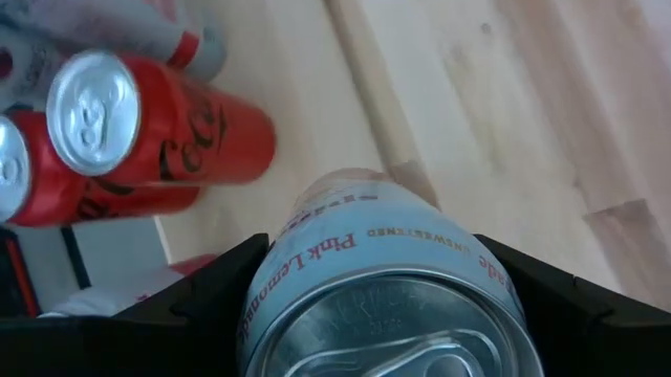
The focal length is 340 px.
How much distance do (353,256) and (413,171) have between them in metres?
0.225

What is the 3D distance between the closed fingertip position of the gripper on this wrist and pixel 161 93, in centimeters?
13.3

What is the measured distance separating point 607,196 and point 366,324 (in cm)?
25.7

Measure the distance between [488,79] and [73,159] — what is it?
0.280 meters

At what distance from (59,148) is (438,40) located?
27.1cm

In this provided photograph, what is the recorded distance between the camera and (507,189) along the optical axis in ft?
0.857

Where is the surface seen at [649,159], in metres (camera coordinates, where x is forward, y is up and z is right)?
(0.234, 0.023, 0.217)

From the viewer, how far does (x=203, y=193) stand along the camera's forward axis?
29.4 cm

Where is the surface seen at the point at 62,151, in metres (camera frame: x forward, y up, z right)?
(0.169, 0.021, -0.139)

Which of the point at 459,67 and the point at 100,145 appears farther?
the point at 459,67

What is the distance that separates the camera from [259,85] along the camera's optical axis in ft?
0.919

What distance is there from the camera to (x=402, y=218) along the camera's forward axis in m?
0.078

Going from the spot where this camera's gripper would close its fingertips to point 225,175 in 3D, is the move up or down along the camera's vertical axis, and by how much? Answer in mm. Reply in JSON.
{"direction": "up", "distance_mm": 30}

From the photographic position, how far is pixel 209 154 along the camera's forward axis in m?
0.199

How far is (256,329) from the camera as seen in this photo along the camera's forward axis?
0.069m

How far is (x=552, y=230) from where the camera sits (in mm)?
251

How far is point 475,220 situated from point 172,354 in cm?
25.4

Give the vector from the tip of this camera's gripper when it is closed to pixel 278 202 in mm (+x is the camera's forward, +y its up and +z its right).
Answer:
(162, 11, -58)

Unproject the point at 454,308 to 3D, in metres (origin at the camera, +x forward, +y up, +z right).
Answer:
(0.067, -0.023, 0.023)

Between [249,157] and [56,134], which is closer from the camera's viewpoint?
[56,134]

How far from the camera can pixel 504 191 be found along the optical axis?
0.262 meters

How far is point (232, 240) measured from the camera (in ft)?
0.926

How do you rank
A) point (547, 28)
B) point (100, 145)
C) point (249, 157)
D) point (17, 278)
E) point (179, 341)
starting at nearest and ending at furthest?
1. point (179, 341)
2. point (100, 145)
3. point (249, 157)
4. point (547, 28)
5. point (17, 278)

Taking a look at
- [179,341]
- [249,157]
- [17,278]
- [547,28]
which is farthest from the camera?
[17,278]

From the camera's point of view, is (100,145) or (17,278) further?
(17,278)

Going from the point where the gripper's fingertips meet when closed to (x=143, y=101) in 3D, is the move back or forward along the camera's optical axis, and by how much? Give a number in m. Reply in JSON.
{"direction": "forward", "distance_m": 0.053}

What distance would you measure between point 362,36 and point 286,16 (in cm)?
6.7
